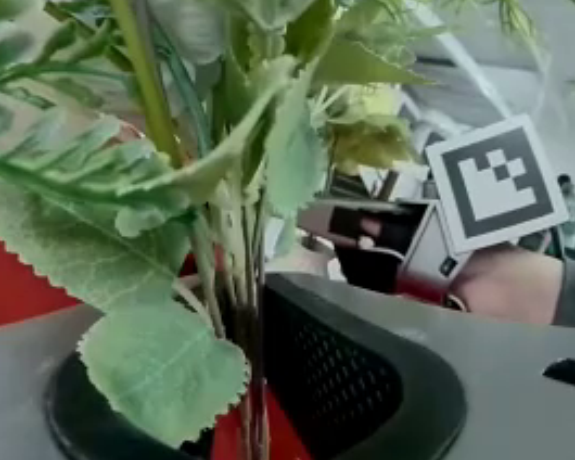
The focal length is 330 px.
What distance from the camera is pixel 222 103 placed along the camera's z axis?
79 millimetres

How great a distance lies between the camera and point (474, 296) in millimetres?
224

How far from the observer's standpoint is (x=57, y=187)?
68 mm

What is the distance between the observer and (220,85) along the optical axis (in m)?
0.077

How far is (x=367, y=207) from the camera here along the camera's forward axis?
0.234 meters

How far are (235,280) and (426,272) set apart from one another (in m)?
0.148

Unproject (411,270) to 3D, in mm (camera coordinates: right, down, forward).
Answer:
(78, 28, 216)

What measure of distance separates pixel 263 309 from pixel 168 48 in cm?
8.6

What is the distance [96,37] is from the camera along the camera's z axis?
0.062 meters

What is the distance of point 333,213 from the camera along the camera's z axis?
0.808 ft

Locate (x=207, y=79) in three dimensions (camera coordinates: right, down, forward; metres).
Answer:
(-0.020, -0.038, 0.076)

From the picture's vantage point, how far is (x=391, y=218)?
230 millimetres

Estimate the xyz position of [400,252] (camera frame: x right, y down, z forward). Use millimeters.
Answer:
(76, 17, 228)

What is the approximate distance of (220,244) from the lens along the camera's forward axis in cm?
9.6
